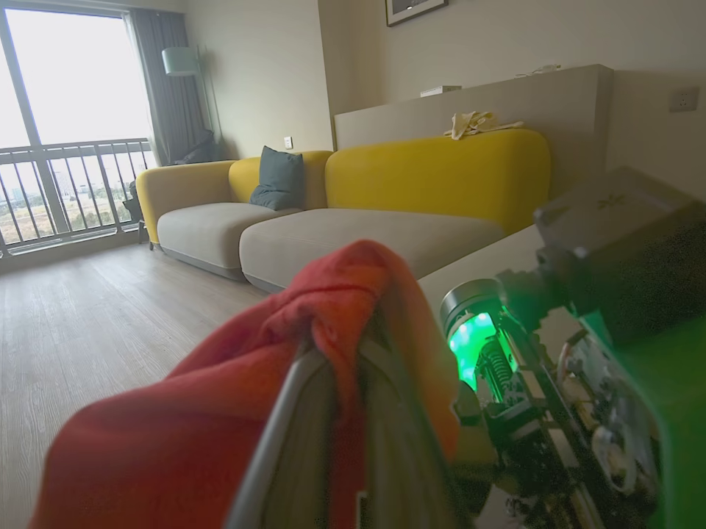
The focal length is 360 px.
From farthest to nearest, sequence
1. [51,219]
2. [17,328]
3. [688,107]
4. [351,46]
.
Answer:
[51,219], [351,46], [17,328], [688,107]

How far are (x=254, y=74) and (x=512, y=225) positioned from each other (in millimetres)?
2385

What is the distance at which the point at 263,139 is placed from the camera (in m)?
2.906

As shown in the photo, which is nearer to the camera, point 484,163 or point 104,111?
point 484,163

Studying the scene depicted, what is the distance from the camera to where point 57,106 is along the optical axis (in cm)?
278.7

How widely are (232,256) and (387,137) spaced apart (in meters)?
1.061

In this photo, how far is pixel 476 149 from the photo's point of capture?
134.9 centimetres

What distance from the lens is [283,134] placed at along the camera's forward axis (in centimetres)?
271.8

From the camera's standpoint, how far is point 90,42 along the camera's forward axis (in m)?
2.844

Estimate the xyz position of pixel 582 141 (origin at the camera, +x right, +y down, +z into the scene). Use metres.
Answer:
(0.883, -0.474, 1.346)

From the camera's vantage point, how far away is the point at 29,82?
264.5 cm

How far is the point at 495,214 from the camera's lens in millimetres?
1341

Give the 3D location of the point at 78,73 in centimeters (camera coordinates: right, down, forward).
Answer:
(-223.0, -155.5, 283.2)

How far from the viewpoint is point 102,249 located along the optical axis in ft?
9.797

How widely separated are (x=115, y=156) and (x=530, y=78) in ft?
10.786

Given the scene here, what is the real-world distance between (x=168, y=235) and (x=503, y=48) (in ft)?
7.277

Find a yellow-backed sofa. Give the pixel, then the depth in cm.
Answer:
[435,176], 150.1 cm

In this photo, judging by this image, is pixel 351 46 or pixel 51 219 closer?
pixel 351 46
